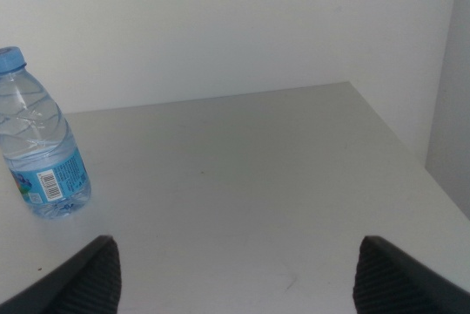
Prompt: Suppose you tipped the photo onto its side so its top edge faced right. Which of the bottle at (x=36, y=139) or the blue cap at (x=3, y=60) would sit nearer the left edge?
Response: The bottle

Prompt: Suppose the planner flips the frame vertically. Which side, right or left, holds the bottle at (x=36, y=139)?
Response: Left

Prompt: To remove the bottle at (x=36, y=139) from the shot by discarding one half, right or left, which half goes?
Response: Left

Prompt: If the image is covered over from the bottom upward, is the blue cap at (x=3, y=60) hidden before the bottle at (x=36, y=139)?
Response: No

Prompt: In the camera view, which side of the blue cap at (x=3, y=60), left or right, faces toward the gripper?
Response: Right

